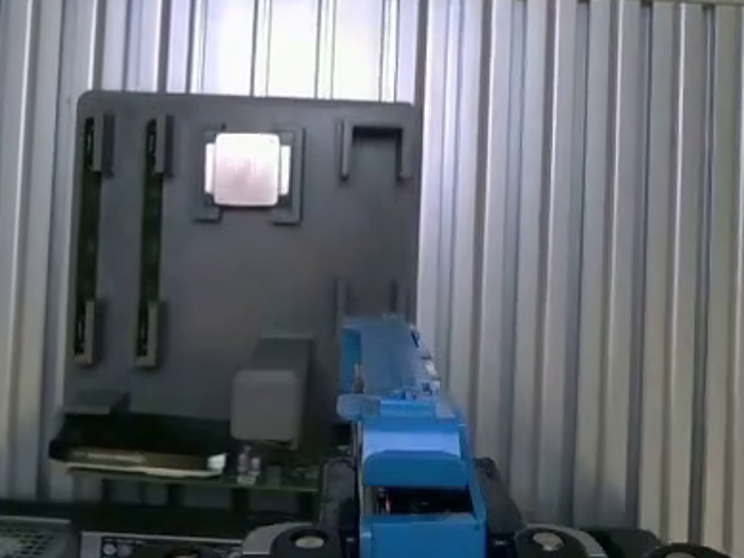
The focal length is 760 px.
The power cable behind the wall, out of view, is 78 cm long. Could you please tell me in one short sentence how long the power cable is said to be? The power cable is 78 cm long.
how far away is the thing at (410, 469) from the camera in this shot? Approximately 4.5 inches.
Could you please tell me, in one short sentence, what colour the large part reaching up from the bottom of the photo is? It is blue.
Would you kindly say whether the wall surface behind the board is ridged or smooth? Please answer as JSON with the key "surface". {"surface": "ridged"}
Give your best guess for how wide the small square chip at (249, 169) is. Approximately 1.9 inches.
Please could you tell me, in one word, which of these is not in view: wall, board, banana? Banana
